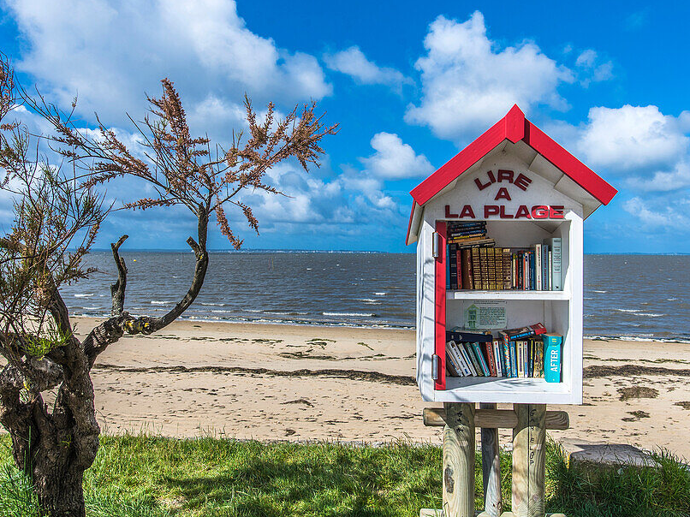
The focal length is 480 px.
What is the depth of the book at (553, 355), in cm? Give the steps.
Edges: (552, 333), (552, 382)
Real size ≈ 37.5 cm
Size in the image = 382 − 333 = 49 px
Depth = focal length × real size ÷ size in the image = 480 × 37.5 ÷ 49 = 367.3 cm
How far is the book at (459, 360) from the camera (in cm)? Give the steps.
Edges: (450, 340), (468, 376)
Real size ≈ 31.1 cm
Size in the image = √((468 − 450)² + (376 − 340)²) = 40 px
Depth = focal length × real size ÷ size in the image = 480 × 31.1 ÷ 40 = 373.2 cm
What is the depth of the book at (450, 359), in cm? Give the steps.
Edges: (445, 342), (457, 377)
Real size ≈ 28.7 cm
Size in the image = √((457 − 445)² + (377 − 342)²) = 37 px
Depth = focal length × real size ÷ size in the image = 480 × 28.7 ÷ 37 = 372.3 cm
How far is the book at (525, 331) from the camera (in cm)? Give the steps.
Edges: (500, 337), (545, 327)
Real size ≈ 36.4 cm
Size in the image = √((545 − 500)² + (337 − 327)²) = 46 px
Depth = focal length × real size ÷ size in the image = 480 × 36.4 ÷ 46 = 379.8 cm
